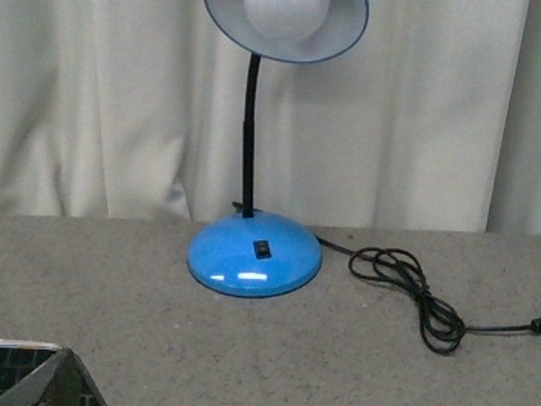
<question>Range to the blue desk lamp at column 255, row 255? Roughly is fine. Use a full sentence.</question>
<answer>The depth of the blue desk lamp at column 255, row 255 is 60 centimeters.</answer>
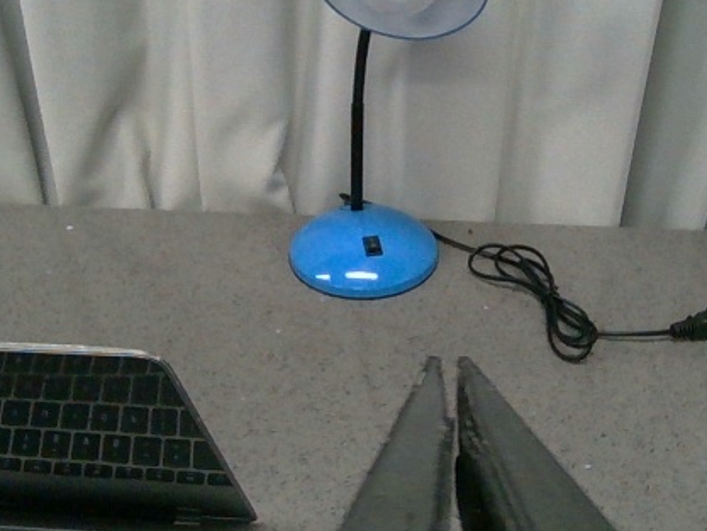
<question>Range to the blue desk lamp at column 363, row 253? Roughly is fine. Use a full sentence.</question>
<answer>The depth of the blue desk lamp at column 363, row 253 is 61 centimeters.</answer>
